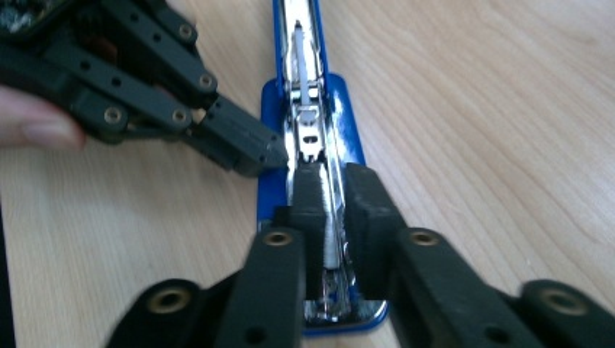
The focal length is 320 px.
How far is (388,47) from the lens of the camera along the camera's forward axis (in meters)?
0.199

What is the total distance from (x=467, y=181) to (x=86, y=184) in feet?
0.666

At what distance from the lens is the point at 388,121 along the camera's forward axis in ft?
0.580

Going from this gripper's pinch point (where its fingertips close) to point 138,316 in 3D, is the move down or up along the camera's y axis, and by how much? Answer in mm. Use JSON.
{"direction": "down", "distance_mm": 16}

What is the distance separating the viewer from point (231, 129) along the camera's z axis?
0.422ft

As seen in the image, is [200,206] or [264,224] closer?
[264,224]

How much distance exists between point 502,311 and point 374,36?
190mm

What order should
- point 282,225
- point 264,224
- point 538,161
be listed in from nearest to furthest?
point 282,225 < point 264,224 < point 538,161

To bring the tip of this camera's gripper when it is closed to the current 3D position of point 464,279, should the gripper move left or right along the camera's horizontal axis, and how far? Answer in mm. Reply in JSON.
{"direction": "right", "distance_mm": 20}

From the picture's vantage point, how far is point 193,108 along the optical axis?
139mm

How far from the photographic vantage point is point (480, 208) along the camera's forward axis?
0.154 m

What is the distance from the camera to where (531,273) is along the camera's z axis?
0.141 m

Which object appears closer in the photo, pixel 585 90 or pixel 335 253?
pixel 335 253

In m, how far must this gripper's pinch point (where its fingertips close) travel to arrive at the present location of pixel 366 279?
0.040

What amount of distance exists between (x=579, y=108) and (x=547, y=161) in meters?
0.042

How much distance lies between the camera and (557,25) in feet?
0.654

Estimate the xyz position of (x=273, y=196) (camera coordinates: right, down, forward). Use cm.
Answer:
(-1.5, 1.0, 14.7)

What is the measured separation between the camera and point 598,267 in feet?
0.462

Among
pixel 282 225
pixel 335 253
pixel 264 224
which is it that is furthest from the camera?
pixel 264 224

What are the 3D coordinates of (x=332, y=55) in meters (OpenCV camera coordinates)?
(0.017, -0.075, 0.198)

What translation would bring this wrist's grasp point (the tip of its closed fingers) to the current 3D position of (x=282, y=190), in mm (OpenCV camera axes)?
(-20, -1, 35)

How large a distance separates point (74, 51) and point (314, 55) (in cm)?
10.0

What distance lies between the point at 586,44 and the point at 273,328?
9.85 inches

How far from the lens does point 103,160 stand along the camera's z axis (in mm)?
177

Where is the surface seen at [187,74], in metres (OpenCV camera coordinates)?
(-0.047, -0.040, 0.125)

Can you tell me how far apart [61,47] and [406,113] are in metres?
0.157

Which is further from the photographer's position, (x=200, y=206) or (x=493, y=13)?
(x=493, y=13)
